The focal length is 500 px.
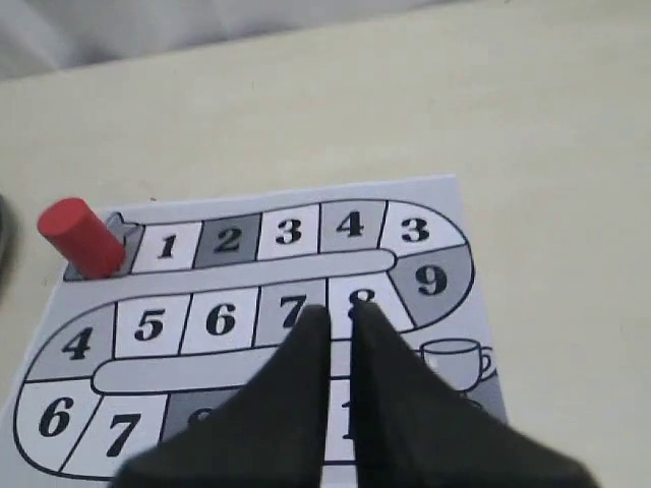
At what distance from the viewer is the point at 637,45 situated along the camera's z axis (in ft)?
1.41

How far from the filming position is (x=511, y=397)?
26.2 centimetres

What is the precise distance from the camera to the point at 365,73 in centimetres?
47.1

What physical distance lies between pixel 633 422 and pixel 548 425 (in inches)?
1.54

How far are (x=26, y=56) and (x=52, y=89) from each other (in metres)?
0.06

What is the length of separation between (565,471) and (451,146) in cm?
35.4

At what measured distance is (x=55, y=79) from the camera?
0.57 m

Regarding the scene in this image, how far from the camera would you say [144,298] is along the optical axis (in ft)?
1.13

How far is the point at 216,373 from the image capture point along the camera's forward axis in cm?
29.9

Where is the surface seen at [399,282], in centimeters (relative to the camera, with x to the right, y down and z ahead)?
(4.7, 3.7, 31.8)

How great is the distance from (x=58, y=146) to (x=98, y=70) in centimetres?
12.9

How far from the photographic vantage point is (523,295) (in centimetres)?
29.8

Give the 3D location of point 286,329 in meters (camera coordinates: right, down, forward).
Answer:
(-0.024, 0.065, 0.310)

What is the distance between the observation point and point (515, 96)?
0.41 m

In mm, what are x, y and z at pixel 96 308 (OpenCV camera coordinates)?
(-157, 58, 348)

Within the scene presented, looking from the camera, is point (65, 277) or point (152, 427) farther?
point (65, 277)

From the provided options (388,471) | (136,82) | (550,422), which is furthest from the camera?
(136,82)

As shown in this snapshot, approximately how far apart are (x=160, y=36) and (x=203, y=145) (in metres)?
0.20

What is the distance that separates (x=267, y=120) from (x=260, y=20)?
0.16 meters

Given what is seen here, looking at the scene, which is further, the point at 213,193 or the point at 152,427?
the point at 213,193

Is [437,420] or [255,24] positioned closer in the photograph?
[437,420]

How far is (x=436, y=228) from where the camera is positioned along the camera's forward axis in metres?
0.34

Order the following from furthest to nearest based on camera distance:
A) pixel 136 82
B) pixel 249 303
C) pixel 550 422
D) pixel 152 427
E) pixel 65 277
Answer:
pixel 136 82, pixel 65 277, pixel 249 303, pixel 152 427, pixel 550 422
